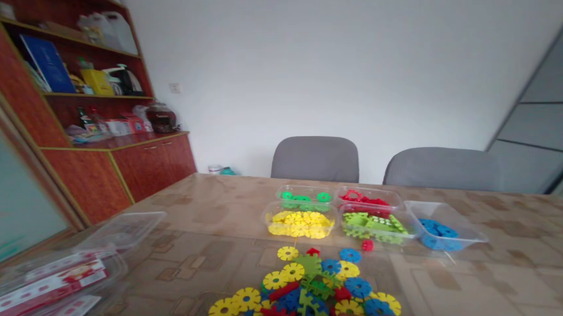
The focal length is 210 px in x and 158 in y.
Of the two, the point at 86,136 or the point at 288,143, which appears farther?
the point at 86,136

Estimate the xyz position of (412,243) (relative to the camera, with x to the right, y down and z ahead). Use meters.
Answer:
(0.277, 0.238, 0.388)

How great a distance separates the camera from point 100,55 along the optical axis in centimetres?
145.4

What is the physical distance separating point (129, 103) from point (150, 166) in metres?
0.712

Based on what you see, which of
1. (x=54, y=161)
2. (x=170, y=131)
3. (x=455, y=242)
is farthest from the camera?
(x=170, y=131)

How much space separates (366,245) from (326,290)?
0.148 m

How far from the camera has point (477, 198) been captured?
606mm

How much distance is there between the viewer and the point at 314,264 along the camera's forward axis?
317 millimetres

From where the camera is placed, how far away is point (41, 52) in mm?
1160

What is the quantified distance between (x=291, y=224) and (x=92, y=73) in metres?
1.738

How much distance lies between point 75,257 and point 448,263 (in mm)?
683

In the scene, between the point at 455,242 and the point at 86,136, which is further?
the point at 86,136

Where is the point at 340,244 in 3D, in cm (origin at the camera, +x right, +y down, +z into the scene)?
(12.3, 23.7, 39.2)

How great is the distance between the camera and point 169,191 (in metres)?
0.674

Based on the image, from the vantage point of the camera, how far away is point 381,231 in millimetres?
392

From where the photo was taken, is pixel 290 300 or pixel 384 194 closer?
pixel 290 300

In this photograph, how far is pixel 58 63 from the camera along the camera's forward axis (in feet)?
3.937

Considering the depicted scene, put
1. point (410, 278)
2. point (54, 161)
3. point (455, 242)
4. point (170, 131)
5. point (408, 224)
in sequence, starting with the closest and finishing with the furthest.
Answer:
point (410, 278) < point (455, 242) < point (408, 224) < point (54, 161) < point (170, 131)

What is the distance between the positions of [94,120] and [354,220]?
1821 mm

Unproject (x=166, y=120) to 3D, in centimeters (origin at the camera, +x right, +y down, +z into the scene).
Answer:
(-88.9, -37.6, 173.6)

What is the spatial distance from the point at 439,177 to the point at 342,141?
417 millimetres

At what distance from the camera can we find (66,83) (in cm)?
121.0

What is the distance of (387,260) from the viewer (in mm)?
344
